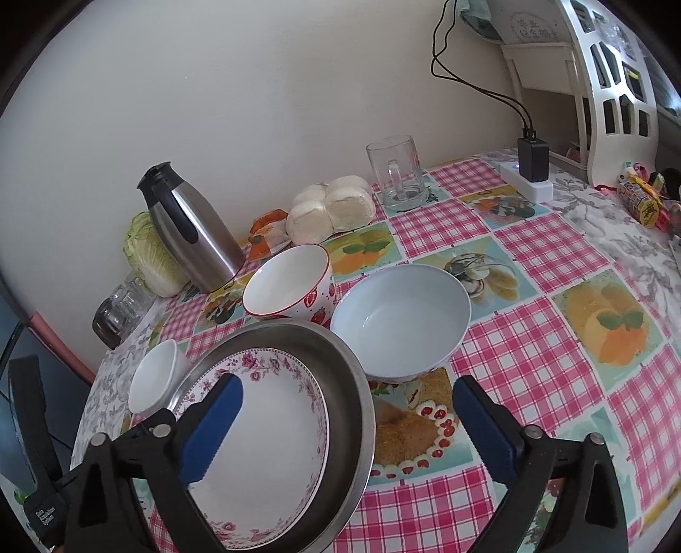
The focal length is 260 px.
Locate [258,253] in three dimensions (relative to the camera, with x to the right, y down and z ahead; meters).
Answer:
(-0.156, -0.084, 0.446)

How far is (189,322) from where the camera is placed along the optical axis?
422mm

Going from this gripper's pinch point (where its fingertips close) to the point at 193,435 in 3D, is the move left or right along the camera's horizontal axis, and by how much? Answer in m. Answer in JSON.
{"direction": "left", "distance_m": 0.051}

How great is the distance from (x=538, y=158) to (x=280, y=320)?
417mm

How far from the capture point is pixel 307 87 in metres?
0.411

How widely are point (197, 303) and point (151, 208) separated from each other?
21.4cm

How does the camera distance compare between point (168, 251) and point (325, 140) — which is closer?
point (168, 251)

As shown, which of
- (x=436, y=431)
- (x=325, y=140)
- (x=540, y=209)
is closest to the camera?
(x=436, y=431)

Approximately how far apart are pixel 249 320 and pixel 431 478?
30.6cm

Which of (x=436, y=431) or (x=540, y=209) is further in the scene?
(x=540, y=209)

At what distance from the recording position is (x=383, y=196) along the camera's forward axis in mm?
429

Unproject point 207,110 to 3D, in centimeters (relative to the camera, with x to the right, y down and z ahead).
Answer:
(-30.5, -42.0, 40.4)

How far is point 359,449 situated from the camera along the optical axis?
5.27 inches

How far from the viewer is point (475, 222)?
1.057ft

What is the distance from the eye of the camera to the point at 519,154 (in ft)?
0.969

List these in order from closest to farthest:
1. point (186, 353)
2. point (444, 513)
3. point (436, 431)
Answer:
1. point (444, 513)
2. point (436, 431)
3. point (186, 353)

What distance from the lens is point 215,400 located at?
86mm

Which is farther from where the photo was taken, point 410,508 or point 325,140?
point 325,140

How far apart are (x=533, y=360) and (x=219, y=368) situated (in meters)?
0.294

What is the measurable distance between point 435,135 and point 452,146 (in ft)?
0.172

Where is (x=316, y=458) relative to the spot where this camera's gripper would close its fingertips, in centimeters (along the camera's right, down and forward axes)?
(-2.1, 7.5, 2.9)

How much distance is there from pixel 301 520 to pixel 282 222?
0.485 metres

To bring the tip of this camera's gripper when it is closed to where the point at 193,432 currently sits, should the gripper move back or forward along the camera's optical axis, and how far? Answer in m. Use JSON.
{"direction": "back", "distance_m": 0.062}

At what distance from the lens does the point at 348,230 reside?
42.1 centimetres

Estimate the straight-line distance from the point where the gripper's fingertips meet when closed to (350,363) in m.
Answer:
0.048

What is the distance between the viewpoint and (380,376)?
6.67 inches

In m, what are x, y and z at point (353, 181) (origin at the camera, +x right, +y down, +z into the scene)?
(0.014, -0.198, 0.407)
